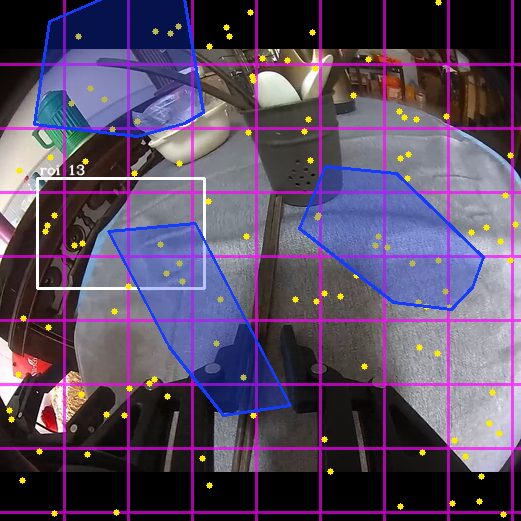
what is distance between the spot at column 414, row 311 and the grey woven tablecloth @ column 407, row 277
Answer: Roughly 2.3 cm.
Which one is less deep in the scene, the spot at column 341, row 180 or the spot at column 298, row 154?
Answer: The spot at column 298, row 154.
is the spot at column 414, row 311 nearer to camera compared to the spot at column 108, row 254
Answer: Yes.
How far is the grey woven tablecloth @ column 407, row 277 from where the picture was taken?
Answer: Roughly 10.4 cm.
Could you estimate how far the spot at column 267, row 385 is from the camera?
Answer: Roughly 10.5 cm.
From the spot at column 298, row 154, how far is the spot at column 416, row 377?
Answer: Roughly 16.3 cm.
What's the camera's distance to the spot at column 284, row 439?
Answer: Roughly 8.4 cm.
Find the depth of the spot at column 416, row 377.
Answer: Roughly 7.6 cm.
